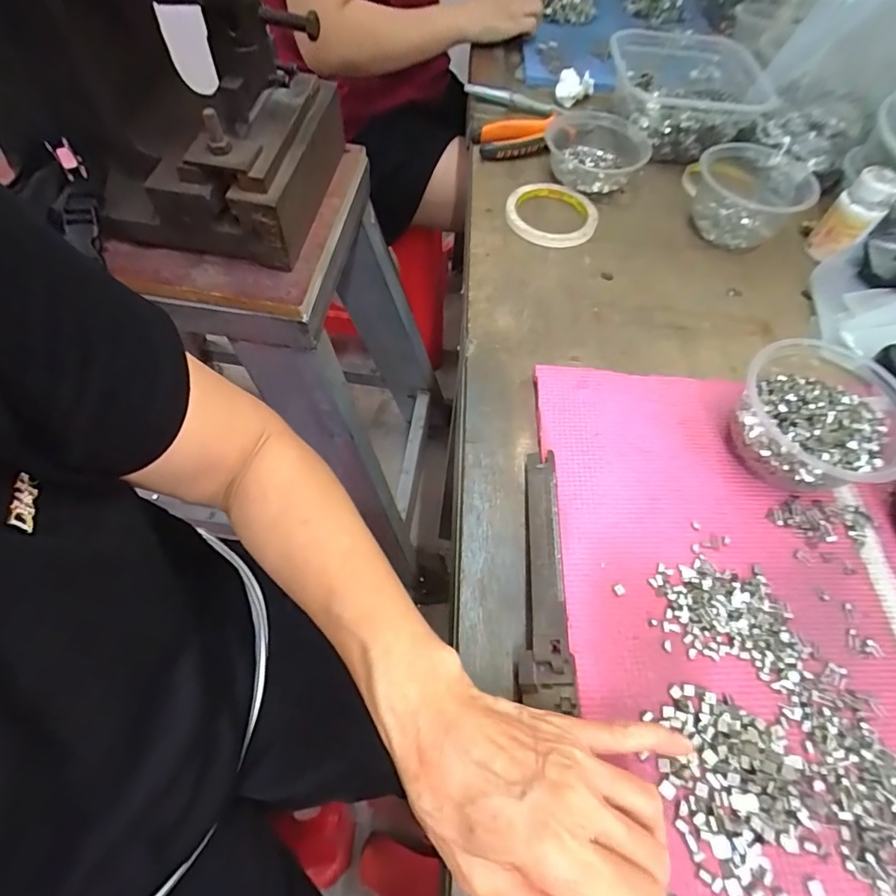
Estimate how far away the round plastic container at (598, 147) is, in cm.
58.0
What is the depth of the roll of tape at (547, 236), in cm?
54.0
